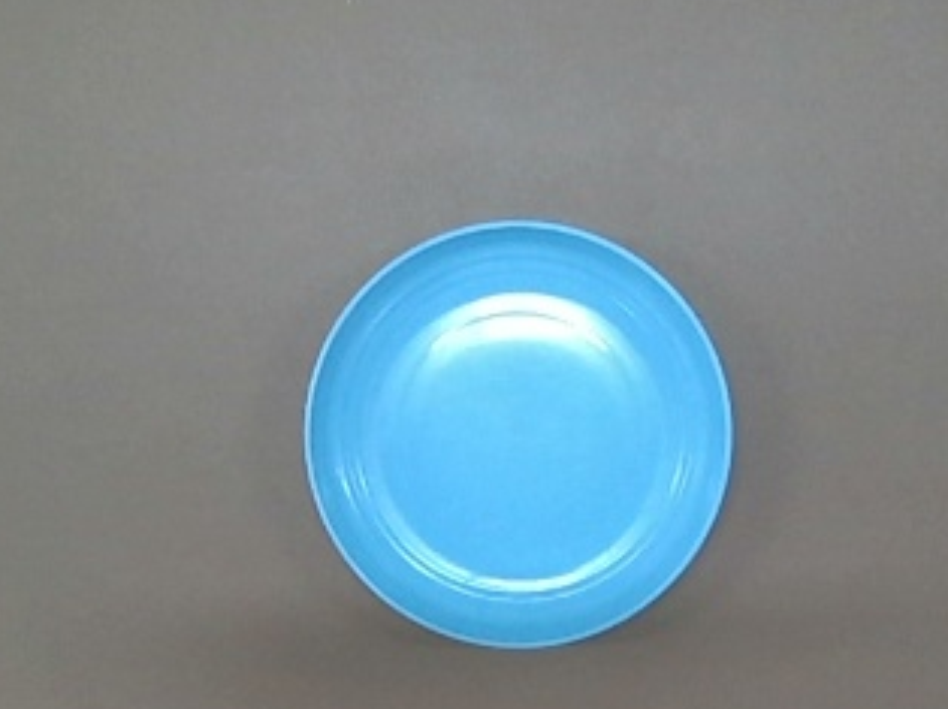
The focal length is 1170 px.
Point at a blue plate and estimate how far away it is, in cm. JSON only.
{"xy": [520, 399], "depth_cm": 55.6}
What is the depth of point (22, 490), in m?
0.57
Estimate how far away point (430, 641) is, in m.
0.58
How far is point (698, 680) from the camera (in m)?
0.58
